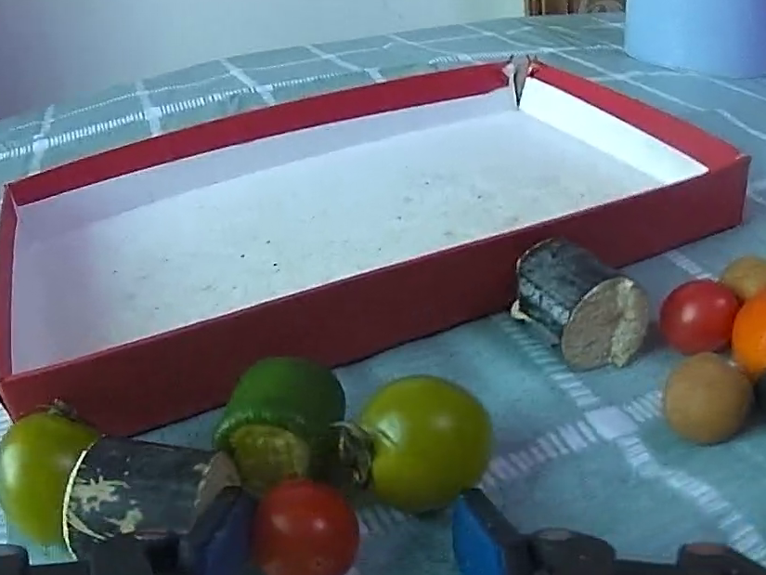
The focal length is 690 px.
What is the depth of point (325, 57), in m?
0.616
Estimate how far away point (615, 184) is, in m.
0.326
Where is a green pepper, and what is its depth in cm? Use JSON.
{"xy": [283, 413], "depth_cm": 16.8}
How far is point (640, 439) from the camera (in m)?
0.186
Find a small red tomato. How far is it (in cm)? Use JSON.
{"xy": [696, 317], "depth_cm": 20.5}
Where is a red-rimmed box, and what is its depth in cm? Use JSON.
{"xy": [345, 225], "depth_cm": 30.7}
